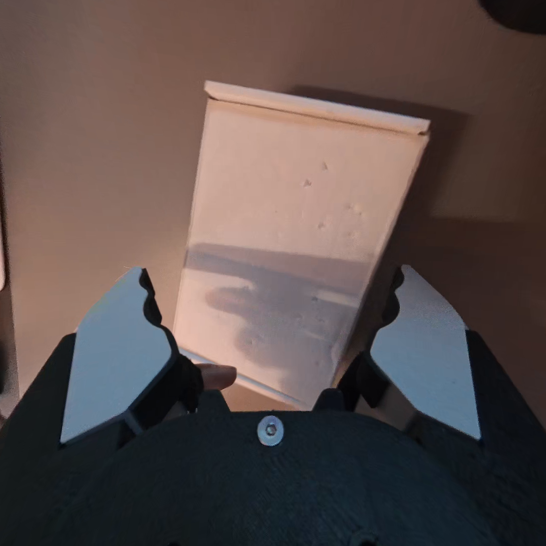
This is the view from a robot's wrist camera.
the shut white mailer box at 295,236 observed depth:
4.6 in.
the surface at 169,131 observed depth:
7.1 in.
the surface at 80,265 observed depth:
9.2 in.
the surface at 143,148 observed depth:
7.4 in.
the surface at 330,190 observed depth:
4.2 in.
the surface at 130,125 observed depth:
7.4 in.
